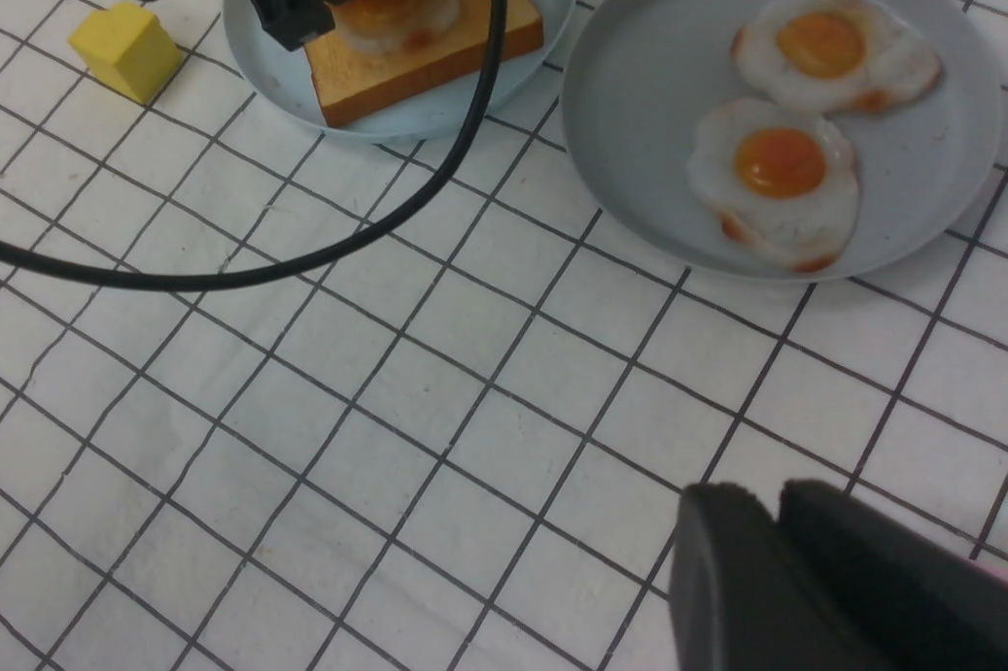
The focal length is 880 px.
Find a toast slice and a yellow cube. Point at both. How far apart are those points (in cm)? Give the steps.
Toast slice: at (362, 82), depth ≈ 44.1 cm
Yellow cube: at (120, 41), depth ≈ 45.6 cm
Offset across the image ≈ 12.8 cm
Depth offset = 45.6 − 44.1 = 1.5 cm
Straight-line distance = √(offset across the image² + depth offset²) = √(12.8² + 1.5²) = 12.9 cm
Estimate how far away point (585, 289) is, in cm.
40.1
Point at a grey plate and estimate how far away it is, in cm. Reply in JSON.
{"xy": [651, 72], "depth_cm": 43.4}
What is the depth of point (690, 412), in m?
0.373
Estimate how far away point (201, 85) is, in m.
0.481
